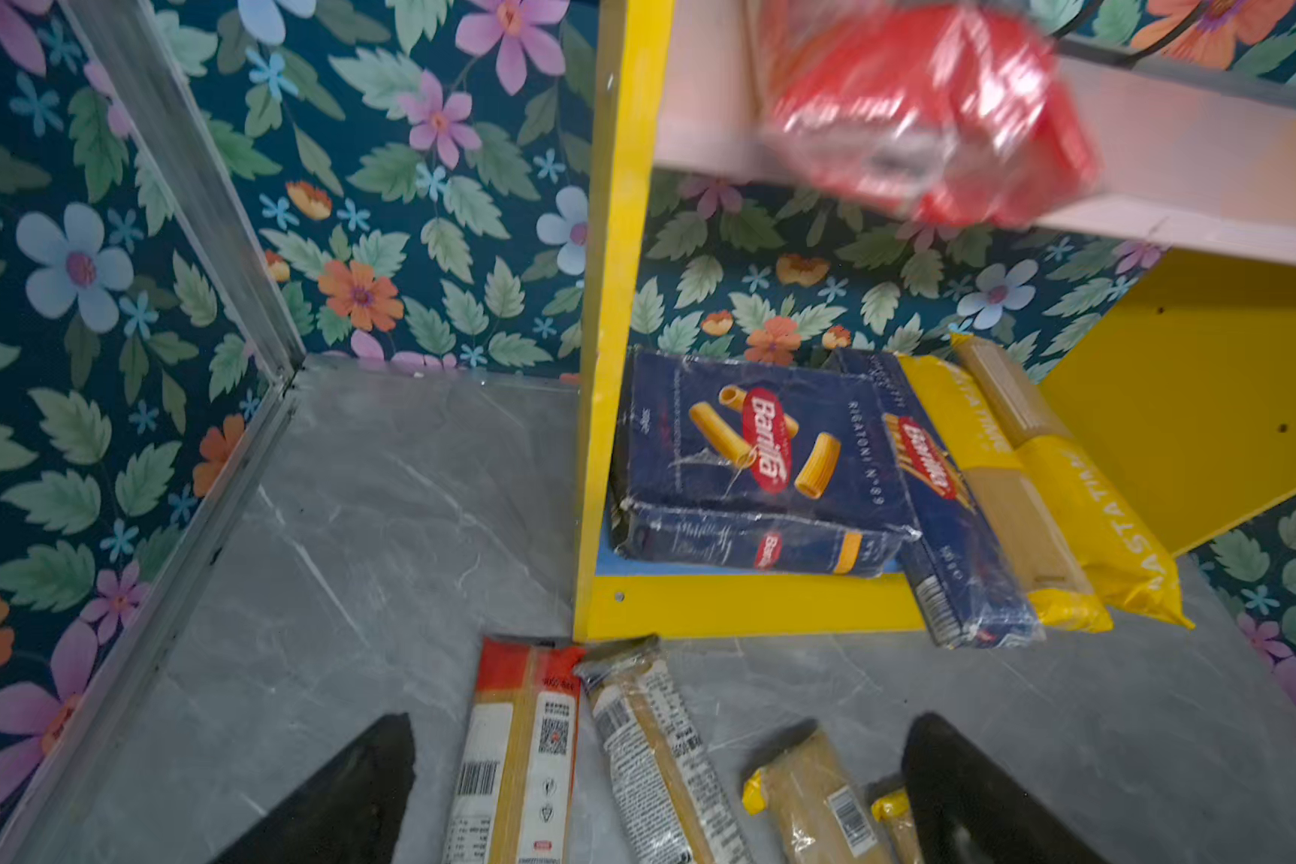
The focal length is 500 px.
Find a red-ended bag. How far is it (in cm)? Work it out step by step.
Position in the image: (919, 114)
Endpoints: (762, 108), (1077, 116)
Size in pixels = sqrt((1077 - 762)^2 + (116 - 108)^2) = 315 px
Actual size: about 7.6 cm
Depth = focal length * actual size / size in pixels = 500 * 7.6 / 315 = 12.1 cm
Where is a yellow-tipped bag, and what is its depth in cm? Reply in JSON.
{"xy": [1130, 568], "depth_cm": 37.7}
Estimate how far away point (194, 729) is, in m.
0.377
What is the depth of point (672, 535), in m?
0.313
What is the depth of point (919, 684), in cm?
49.1
